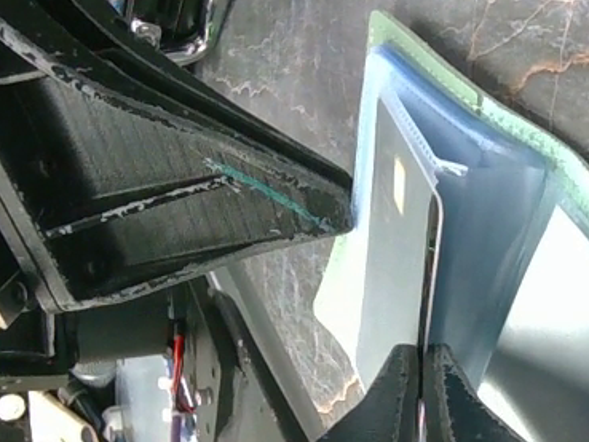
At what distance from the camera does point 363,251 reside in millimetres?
183

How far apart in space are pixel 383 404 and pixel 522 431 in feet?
0.163

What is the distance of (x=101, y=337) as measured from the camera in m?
0.404

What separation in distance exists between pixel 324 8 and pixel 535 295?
0.456ft

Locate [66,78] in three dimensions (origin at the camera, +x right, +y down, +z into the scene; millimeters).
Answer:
(-52, -33, 177)

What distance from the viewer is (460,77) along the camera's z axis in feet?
0.514

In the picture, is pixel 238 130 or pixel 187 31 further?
pixel 187 31

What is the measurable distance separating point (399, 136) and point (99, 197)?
0.283ft

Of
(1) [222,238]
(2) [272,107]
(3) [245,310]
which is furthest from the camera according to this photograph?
(3) [245,310]

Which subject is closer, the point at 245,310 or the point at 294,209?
the point at 294,209

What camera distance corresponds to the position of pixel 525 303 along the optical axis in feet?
0.438

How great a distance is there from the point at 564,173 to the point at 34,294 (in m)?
0.144

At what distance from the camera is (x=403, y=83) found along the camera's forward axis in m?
0.162

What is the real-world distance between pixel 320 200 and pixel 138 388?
0.528m

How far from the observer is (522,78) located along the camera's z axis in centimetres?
13.9

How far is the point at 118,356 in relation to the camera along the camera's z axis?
41.1 cm

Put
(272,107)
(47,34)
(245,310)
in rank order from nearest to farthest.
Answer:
(47,34) < (272,107) < (245,310)

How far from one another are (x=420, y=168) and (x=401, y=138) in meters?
0.013

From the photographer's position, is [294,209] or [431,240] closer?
[431,240]

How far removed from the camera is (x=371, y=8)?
0.203m

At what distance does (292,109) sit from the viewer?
26.7 centimetres

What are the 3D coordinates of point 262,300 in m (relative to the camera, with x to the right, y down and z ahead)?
(-0.013, 0.036, 0.317)

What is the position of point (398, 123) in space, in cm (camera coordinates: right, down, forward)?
(2.4, -2.2, 16.0)
